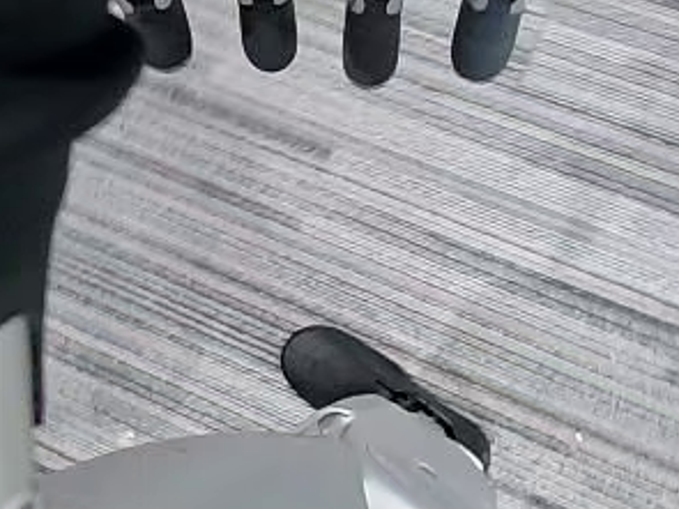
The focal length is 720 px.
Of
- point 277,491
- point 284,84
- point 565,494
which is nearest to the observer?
point 277,491

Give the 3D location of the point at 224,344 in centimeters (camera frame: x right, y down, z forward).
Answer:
(-10.1, 7.9, 63.0)

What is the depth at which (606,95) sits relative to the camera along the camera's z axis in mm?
620

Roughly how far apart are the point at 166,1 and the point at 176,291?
52.3cm

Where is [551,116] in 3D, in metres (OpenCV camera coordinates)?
(0.180, -0.117, 0.623)

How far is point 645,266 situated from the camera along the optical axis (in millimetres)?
597

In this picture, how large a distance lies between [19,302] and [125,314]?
600 mm

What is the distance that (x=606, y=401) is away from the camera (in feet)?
1.922

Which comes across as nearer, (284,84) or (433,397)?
(433,397)

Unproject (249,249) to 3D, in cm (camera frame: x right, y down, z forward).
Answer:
(-8.0, -0.3, 63.8)

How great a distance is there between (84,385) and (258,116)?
11.29 inches

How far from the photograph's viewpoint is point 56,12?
2.29 inches

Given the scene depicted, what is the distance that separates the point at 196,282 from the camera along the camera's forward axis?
64.0 centimetres

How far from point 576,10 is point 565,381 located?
31.7 cm

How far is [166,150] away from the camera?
660 mm

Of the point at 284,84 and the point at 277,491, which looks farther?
the point at 284,84

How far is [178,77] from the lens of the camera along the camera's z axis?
2.193ft

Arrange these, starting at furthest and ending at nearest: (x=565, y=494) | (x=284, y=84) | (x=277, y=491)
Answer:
(x=284, y=84)
(x=565, y=494)
(x=277, y=491)

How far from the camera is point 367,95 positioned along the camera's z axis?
0.644m

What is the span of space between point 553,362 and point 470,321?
0.072m

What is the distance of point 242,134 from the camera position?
0.653m

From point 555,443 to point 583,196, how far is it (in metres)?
0.201
